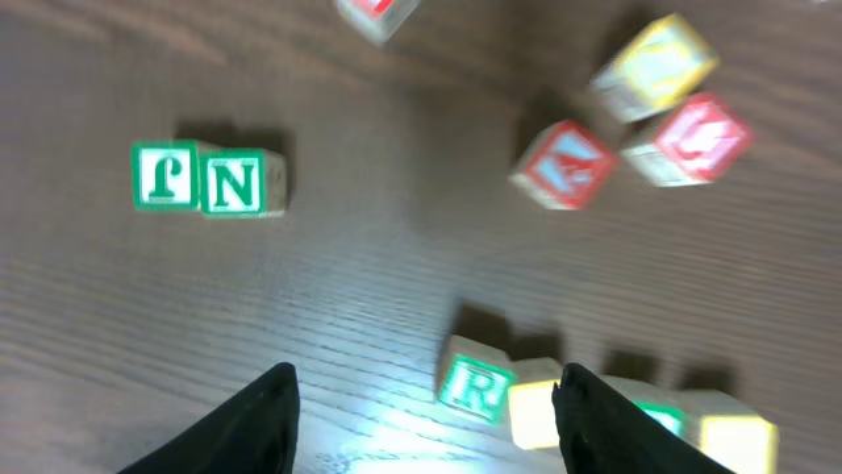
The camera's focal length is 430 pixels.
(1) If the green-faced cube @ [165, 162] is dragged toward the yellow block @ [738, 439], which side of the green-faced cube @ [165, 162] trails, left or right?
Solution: left
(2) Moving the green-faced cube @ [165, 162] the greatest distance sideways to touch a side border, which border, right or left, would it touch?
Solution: right
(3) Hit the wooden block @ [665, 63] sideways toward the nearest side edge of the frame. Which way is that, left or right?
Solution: right
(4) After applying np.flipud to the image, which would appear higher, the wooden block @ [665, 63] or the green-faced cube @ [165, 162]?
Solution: the green-faced cube
